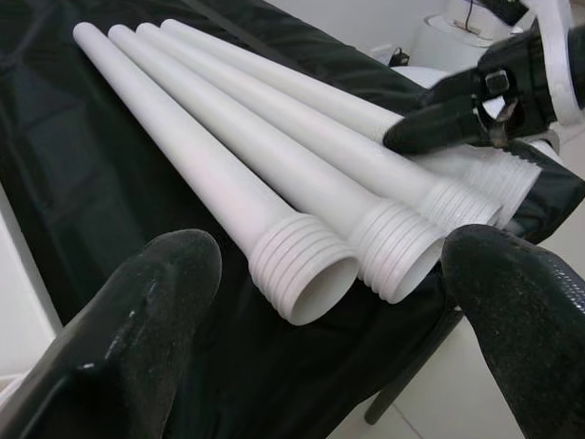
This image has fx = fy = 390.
> What's the distance between the point at x=31, y=36 and the point at x=43, y=201, in millimetres? A rough figure will do. Digits only.
268
> Tell me how far it is between the point at x=219, y=139 and the point at x=172, y=170. (in millimetres) A rough figure will do. Digits only.
42
> Depth-wise, which is further back, the point at x=264, y=69 or the point at x=10, y=185?
point at x=264, y=69
